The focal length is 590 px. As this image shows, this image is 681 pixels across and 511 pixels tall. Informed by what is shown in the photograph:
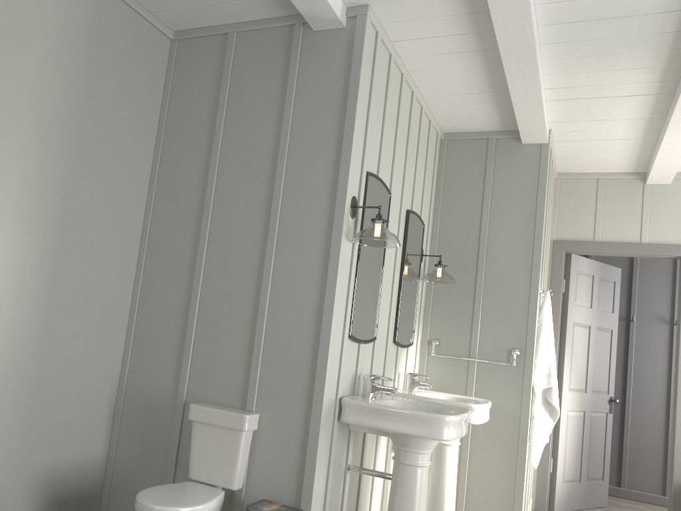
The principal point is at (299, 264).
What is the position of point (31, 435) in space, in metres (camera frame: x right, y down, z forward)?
(-1.21, 0.77, 2.65)

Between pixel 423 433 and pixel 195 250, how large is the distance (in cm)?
144

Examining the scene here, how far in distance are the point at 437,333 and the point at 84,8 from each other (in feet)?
9.83

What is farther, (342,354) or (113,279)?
(113,279)

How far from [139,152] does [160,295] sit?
0.78 m

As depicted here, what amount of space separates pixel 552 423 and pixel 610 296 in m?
1.78

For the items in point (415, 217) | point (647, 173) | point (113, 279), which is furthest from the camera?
point (647, 173)

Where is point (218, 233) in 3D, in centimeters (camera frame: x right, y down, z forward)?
(-42, -16, 302)

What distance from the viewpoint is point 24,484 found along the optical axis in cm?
263

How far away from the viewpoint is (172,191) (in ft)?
10.5

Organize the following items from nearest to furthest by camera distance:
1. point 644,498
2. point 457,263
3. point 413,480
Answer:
point 413,480 → point 457,263 → point 644,498

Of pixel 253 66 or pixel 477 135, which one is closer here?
pixel 253 66

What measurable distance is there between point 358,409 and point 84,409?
1.36 meters

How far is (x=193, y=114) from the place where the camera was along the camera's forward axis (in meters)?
3.21

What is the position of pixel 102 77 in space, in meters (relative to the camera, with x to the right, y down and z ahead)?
(-0.97, -0.92, 2.90)

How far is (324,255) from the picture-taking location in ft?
9.02

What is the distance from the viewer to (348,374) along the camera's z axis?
9.57 ft

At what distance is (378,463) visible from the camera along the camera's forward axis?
3472 mm

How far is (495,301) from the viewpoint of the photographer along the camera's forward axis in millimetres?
4083

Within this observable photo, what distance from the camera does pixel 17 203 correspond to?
8.24 feet

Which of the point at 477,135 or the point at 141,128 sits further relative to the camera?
the point at 477,135

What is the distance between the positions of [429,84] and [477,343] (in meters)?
1.77

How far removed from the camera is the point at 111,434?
3.10m
